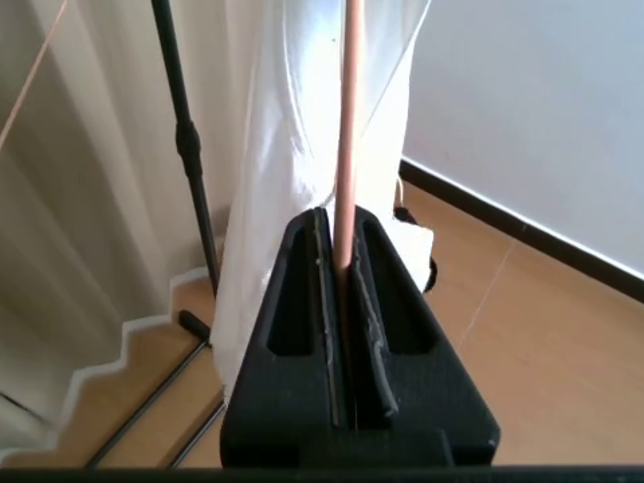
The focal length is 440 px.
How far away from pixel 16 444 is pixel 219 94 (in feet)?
3.193

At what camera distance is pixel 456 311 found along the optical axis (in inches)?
59.15

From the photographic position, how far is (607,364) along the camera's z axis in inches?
56.09

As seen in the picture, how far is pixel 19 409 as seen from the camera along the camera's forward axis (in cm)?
93.9

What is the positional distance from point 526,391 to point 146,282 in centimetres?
116.8

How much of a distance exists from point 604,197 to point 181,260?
4.493ft

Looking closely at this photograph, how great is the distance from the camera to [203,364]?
128.0cm

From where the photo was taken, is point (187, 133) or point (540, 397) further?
point (540, 397)

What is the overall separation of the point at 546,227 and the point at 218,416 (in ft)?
4.345

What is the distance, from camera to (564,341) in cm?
146.4

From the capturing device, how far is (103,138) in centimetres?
81.3

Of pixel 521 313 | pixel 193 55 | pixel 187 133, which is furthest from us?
pixel 521 313

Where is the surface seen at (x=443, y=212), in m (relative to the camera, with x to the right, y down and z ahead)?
(0.494, -0.119, 1.815)

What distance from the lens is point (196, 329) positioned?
1.321m

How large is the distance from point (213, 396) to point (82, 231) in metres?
0.601

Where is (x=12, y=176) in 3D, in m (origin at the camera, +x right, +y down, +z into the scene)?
(-0.514, -0.108, 0.695)

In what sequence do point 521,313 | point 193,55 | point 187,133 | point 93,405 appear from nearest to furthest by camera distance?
point 187,133
point 193,55
point 93,405
point 521,313

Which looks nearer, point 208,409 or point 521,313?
point 208,409

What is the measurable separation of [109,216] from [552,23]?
4.107ft

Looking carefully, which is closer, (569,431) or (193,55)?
(193,55)

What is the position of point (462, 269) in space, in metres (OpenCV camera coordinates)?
(0.509, 0.100, 1.622)

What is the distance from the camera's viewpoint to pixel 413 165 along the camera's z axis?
1796 mm

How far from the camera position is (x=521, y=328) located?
1.484 metres
